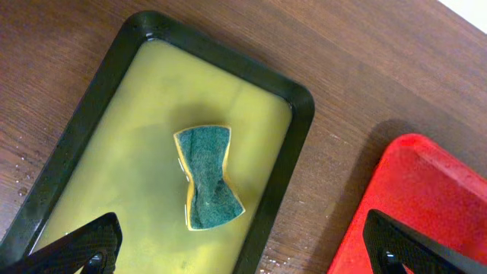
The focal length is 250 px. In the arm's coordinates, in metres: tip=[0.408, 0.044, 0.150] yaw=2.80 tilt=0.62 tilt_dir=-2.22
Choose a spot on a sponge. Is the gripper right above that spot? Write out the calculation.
Sponge: pixel (207, 176)
Going straight down, the gripper lands at: (211, 193)
Error right in the image ≈ -0.004 m
Error up in the image ≈ 0.014 m
Image right, in the arm's axes = (cos(yaw), sin(yaw)) = (cos(2.80), sin(2.80)) = (-0.942, 0.335)
Image up, in the arm's axes = (-sin(yaw), cos(yaw)) = (-0.335, -0.942)
Move = error right · image right + error up · image up = -0.004 · (-0.942, 0.335) + 0.014 · (-0.335, -0.942) = (-0.001, -0.015) m
New position = tip + move = (0.408, 0.044) + (-0.001, -0.015) = (0.407, 0.029) m
Distance to move = √((-0.001)² + (-0.015)²) = 0.015 m
Lined up (within 0.02 m)? 0.015 < 0.02, so yes
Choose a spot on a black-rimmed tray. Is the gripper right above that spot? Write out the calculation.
Black-rimmed tray: pixel (297, 122)
Going straight down, the gripper lands at: (211, 193)
Error right in the image ≈ 0.087 m
Error up in the image ≈ 0.071 m
Image right, in the arm's axes = (cos(yaw), sin(yaw)) = (cos(2.80), sin(2.80)) = (-0.942, 0.335)
Image up, in the arm's axes = (-sin(yaw), cos(yaw)) = (-0.335, -0.942)
Move = error right · image right + error up · image up = 0.087 · (-0.942, 0.335) + 0.071 · (-0.335, -0.942) = (-0.106, -0.038) m
New position = tip + move = (0.408, 0.044) + (-0.106, -0.038) = (0.302, 0.006) m
Distance to move = √((-0.106)² + (-0.038)²) = 0.113 m
Lined up (within 0.02 m)? 0.113 ≥ 0.02, so no
